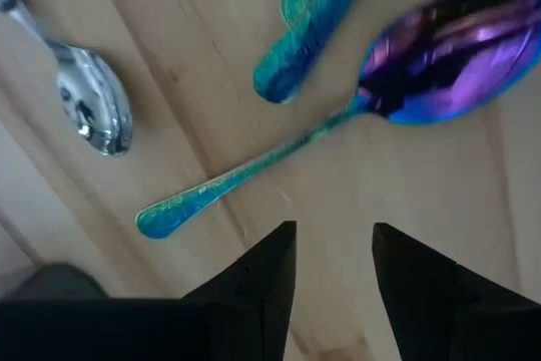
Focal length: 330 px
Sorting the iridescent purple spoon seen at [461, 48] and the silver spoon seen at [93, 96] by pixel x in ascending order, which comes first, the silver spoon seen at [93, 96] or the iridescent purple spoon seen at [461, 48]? The silver spoon
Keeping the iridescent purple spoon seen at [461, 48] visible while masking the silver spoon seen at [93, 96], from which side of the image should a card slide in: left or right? Left
